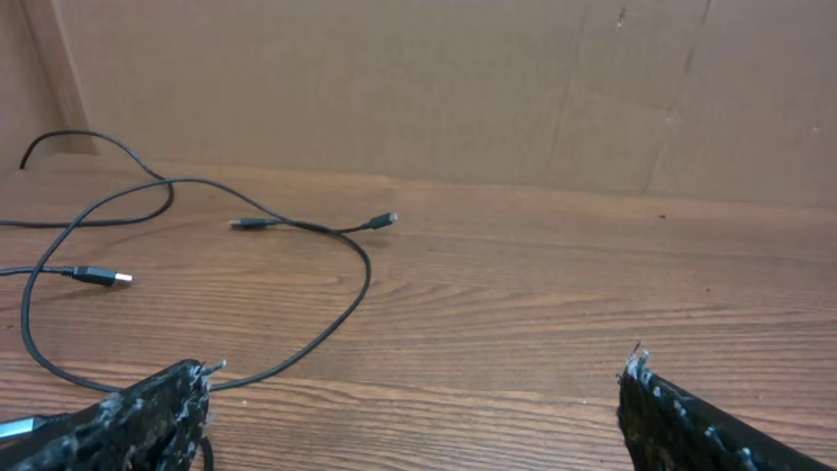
The gripper needs to line up with the silver-tipped plug at x=109, y=278; what side-to-side move does that take? (Unit: centimeters) Leave out the unit. Use signs: + is left.
Answer:
+26.4
Along the approach vector, what's the offset from the TCP to the silver-tipped plug at x=109, y=278? (Unit: centimeters) Leave out the unit.
Answer:
23.4
